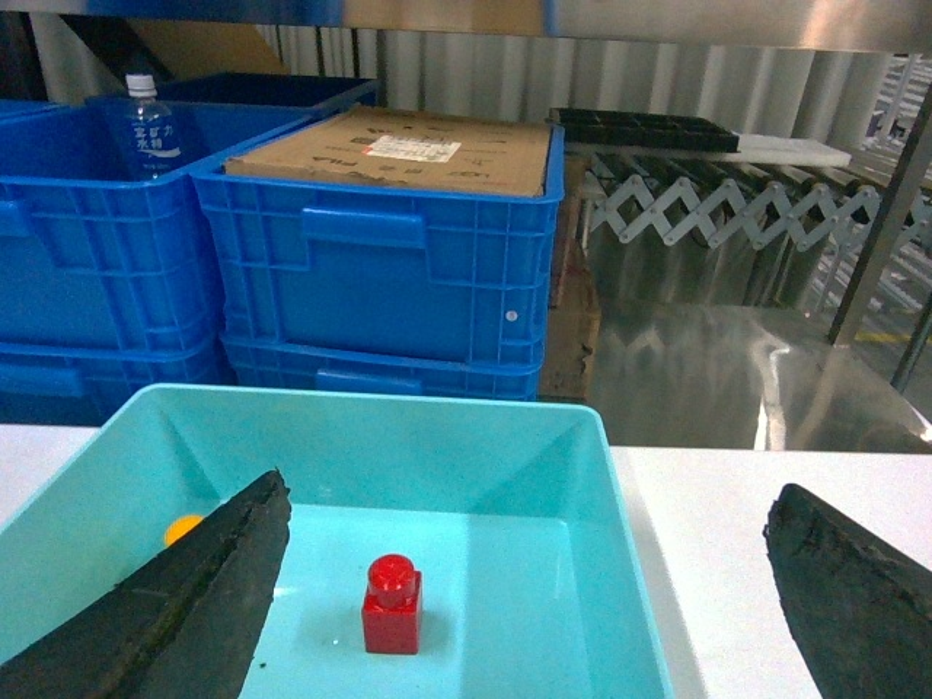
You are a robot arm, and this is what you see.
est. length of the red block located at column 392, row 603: 6.0cm
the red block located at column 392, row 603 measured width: 3.1cm
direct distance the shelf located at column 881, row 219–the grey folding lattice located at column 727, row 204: 32.1cm
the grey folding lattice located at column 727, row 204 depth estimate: 137.0cm
